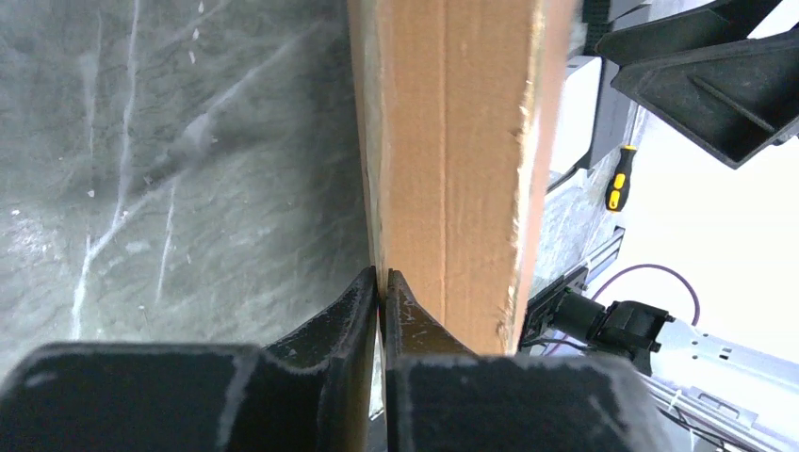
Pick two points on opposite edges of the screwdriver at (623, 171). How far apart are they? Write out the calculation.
Actual span ≈ 9.8 cm
Endpoints: (611, 210), (632, 146)
Span in pixels = sqrt((632 - 611)^2 + (210 - 146)^2) = 67 px
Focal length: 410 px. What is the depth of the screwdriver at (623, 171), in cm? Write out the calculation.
Distance from the camera = focal length * actual span / span in pixels = 410 * 9.8 / 67 = 60.0 cm
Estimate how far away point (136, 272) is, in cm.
17.9
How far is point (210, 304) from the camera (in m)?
0.211
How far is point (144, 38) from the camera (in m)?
0.153
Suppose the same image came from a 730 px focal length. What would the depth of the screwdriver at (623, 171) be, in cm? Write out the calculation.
Distance from the camera = focal length * actual span / span in pixels = 730 * 9.8 / 67 = 106.8 cm
